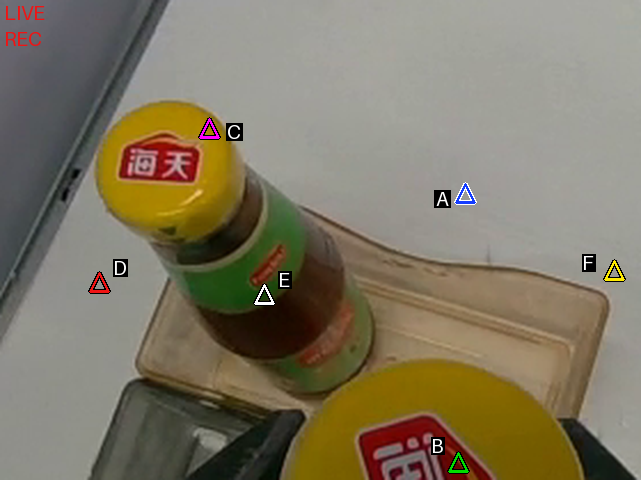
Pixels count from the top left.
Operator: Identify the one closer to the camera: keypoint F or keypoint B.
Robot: keypoint B
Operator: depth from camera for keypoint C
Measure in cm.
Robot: 22.1 cm
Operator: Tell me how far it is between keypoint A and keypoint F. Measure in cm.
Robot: 7.7 cm
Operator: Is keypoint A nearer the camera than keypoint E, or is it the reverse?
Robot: keypoint E
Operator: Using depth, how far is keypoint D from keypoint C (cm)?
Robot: 22.6 cm
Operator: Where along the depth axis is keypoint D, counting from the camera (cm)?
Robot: 43.0 cm
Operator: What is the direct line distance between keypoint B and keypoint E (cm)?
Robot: 16.5 cm
